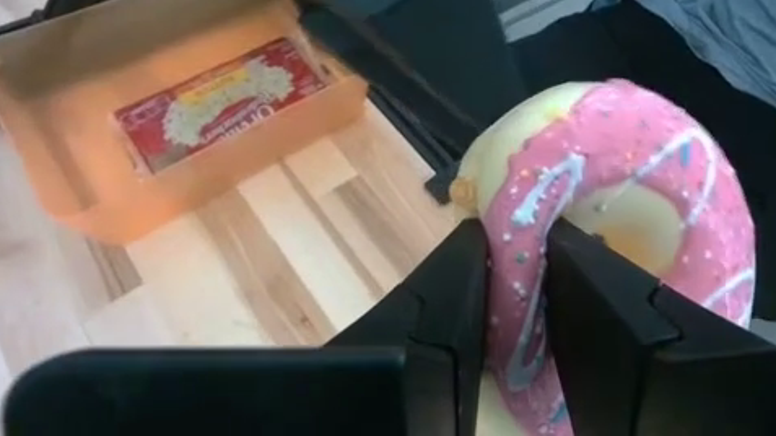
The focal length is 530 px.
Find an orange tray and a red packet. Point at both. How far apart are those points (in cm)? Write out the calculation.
Orange tray: at (77, 67), depth: about 45.1 cm
Red packet: at (217, 103), depth: about 46.0 cm
Offset across the image: about 12.2 cm
Depth offset = 46.0 - 45.1 = 0.9 cm
Straight-line distance = sqrt(offset across the image^2 + depth offset^2) = sqrt(12.2^2 + 0.9^2) = 12.2 cm
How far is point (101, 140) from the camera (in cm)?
43.9
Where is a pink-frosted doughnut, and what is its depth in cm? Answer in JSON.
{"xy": [625, 137], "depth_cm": 10.3}
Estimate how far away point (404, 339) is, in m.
0.06
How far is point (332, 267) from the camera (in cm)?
40.8
